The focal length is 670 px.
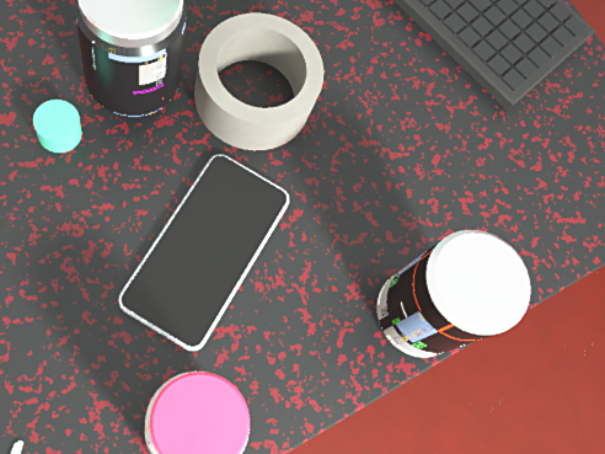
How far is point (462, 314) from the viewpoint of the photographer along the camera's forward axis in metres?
0.46

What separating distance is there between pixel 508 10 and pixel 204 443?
0.51 metres

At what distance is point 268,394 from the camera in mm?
522

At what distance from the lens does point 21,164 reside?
538mm

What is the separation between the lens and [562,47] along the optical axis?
68.2cm

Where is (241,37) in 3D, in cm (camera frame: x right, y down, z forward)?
(-5.3, -16.2, 58.1)

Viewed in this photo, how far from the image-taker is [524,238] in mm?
620

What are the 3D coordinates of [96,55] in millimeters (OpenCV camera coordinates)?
(-154, -128, 496)

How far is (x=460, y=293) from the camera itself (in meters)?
0.47

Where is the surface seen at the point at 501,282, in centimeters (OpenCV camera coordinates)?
(13.3, 3.8, 47.5)

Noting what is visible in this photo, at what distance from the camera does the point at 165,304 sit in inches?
20.40

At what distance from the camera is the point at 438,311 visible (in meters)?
0.46

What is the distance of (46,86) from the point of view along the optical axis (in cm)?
56.5

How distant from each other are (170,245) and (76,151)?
11.5 centimetres
